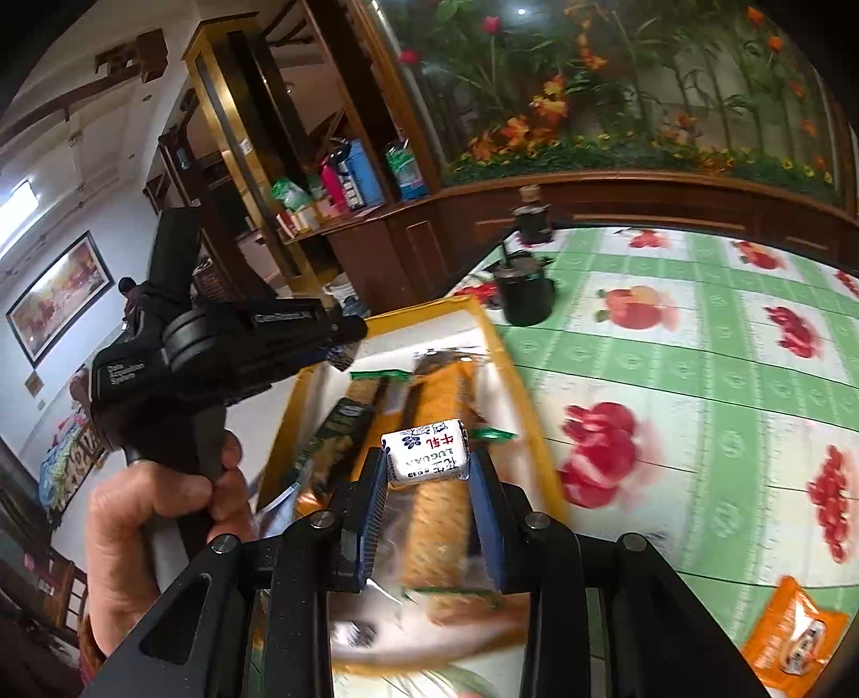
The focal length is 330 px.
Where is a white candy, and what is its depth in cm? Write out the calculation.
Pixel: (426, 456)
Endpoints: (422, 426), (429, 481)
Apparent size = sqrt((429 - 422)^2 + (481 - 426)^2) = 55 px
Real size: about 2.1 cm
Depth = focal length * real size / apparent size = 330 * 2.1 / 55 = 12.6 cm
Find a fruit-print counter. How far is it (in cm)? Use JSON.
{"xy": [698, 344], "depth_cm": 22.4}
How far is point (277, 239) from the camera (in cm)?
191.6
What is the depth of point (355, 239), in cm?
146.5
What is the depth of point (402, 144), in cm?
118.2
